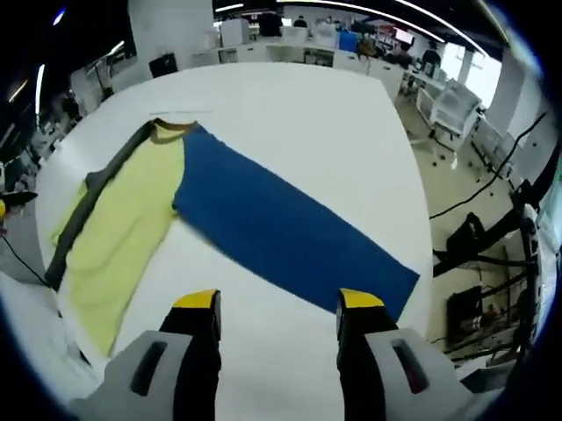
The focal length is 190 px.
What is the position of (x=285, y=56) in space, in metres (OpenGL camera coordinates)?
(0.116, 2.325, -2.091)

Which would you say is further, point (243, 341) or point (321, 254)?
point (321, 254)

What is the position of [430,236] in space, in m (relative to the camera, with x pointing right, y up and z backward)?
(0.213, -0.036, -0.193)

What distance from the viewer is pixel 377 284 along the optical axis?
6.54 inches

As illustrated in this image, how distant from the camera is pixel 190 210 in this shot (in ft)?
0.688

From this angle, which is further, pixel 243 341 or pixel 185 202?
pixel 185 202

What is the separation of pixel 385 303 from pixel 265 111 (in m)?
0.407

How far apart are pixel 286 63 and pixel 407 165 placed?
0.784 m

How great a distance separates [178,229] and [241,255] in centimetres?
9.2

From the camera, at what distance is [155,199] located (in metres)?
0.231

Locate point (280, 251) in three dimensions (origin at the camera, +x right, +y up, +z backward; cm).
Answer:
(0.3, -4.3, -19.2)

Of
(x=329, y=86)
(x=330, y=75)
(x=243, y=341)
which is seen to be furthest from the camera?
(x=330, y=75)

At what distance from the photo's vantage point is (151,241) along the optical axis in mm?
195

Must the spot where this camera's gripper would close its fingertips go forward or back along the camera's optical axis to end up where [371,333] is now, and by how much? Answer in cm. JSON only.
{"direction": "back", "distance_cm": 7.1}

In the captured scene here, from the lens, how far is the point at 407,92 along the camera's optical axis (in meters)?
2.654

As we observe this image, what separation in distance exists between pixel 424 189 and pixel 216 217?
67.57 inches

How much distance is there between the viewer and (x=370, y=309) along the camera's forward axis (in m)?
0.074

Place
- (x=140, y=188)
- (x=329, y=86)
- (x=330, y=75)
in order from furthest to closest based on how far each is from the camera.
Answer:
(x=330, y=75) > (x=329, y=86) > (x=140, y=188)

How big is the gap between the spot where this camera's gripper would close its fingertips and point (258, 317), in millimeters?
62

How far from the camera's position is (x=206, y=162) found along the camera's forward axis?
0.272 meters

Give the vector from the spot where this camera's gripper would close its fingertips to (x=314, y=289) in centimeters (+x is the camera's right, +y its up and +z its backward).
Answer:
(2.5, -2.2, -4.1)

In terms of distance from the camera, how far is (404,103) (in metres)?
2.439

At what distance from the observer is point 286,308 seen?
0.526 feet

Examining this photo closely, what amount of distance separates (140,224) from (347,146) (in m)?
0.349

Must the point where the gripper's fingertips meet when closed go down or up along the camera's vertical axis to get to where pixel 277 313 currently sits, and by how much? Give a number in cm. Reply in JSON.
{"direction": "down", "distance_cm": 4.2}

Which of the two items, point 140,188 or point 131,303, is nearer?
point 131,303

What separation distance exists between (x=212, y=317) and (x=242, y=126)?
340 millimetres
